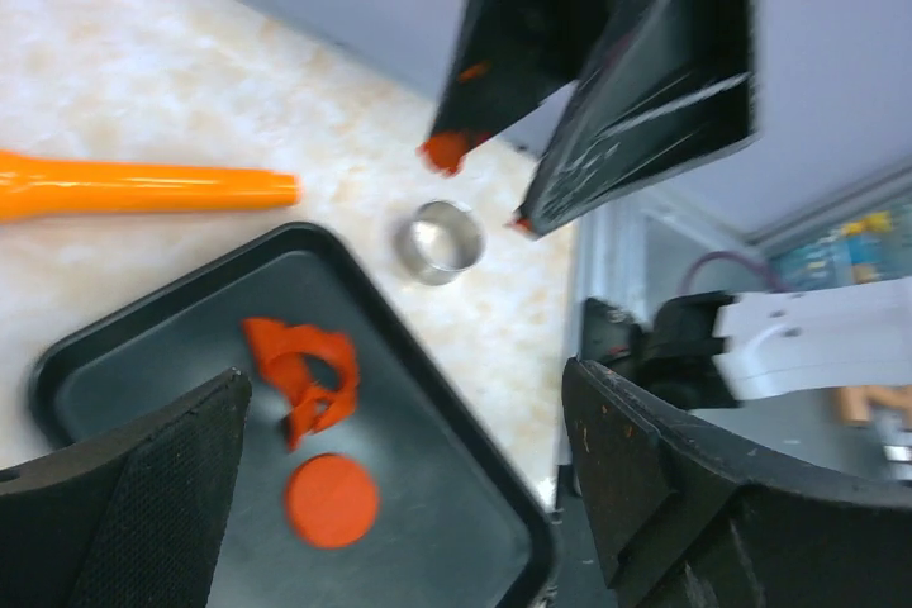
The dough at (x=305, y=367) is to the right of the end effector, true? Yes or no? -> No.
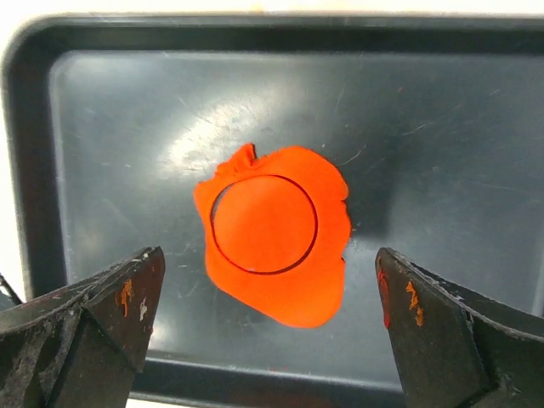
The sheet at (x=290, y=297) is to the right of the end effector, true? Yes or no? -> Yes.
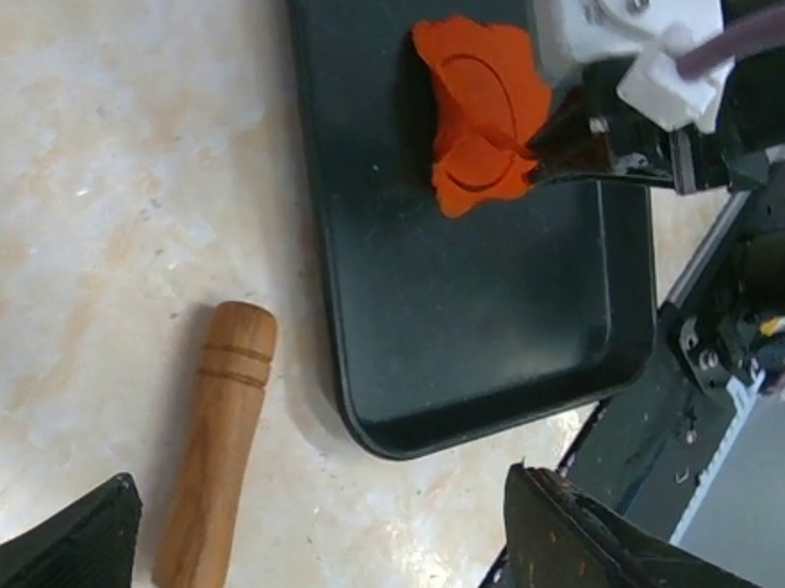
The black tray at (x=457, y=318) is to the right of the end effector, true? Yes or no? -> Yes.
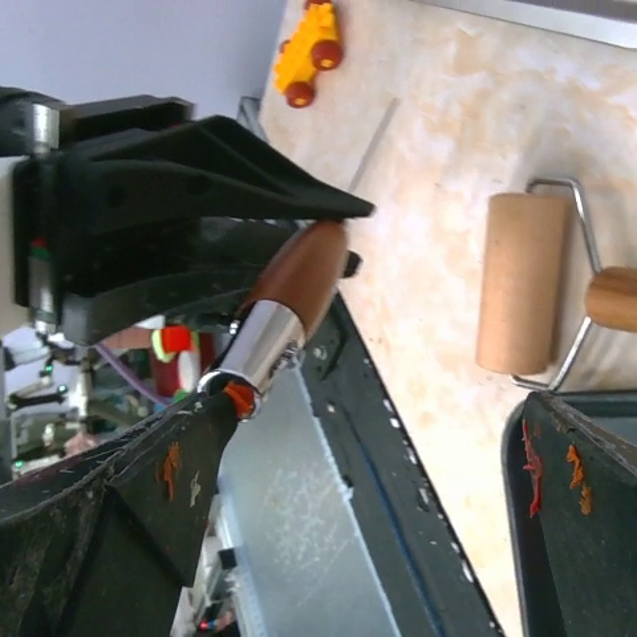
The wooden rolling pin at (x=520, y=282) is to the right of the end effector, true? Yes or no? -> Yes.
